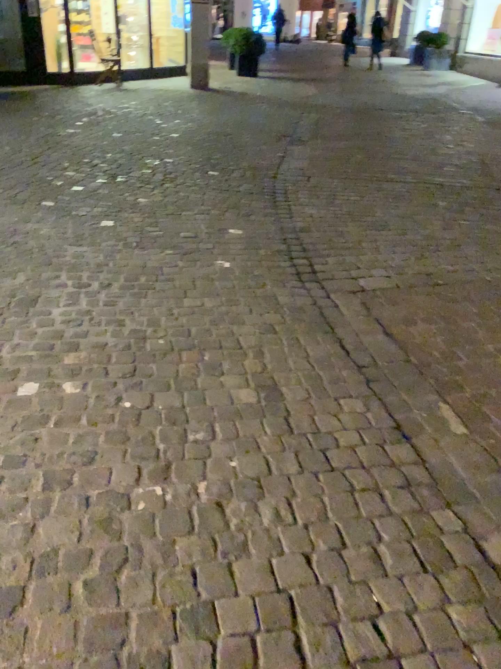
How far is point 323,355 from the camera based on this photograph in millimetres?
2457

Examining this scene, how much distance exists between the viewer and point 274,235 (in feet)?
12.3

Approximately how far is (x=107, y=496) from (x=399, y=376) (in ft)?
4.28

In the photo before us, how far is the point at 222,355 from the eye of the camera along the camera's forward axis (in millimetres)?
2379

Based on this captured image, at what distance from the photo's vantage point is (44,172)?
15.2 ft

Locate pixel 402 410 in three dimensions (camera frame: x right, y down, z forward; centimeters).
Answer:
(59, 32, 215)

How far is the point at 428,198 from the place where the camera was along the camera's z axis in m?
4.70

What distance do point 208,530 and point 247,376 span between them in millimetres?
796

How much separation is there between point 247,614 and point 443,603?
511 mm

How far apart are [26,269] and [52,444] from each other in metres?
1.44

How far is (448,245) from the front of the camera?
12.2 feet

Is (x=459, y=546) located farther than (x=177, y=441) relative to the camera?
No

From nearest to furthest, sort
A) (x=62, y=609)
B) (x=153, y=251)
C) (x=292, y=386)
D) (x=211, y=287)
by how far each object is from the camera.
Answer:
(x=62, y=609) → (x=292, y=386) → (x=211, y=287) → (x=153, y=251)

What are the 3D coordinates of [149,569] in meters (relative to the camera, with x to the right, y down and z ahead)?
(-0.26, 0.63, 1.44)

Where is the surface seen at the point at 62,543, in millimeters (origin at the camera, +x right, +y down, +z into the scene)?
(-500, 578, 1483)

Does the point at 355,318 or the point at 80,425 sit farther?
the point at 355,318

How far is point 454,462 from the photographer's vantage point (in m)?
1.92

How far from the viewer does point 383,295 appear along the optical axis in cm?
302

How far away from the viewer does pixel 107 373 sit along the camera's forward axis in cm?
218

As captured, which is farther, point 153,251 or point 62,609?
point 153,251

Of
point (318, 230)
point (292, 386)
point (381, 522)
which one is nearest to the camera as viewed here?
point (381, 522)

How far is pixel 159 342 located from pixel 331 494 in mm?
1048

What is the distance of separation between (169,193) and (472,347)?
2.71 meters
